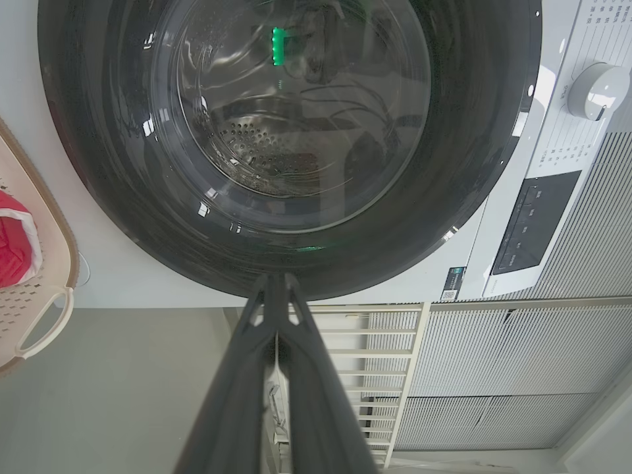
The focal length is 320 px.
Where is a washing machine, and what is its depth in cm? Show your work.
Pixel: (343, 142)
Endpoints: (66, 152), (595, 152)
Apparent span = 595 − 66 = 529 px
Physical span ≈ 61.2 cm
Distance from the camera = focal length × physical span ÷ apparent span = 320 × 61.2 ÷ 529 = 37.0 cm
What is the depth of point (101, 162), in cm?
35.5
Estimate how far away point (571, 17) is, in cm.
28.4
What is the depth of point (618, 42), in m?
0.294
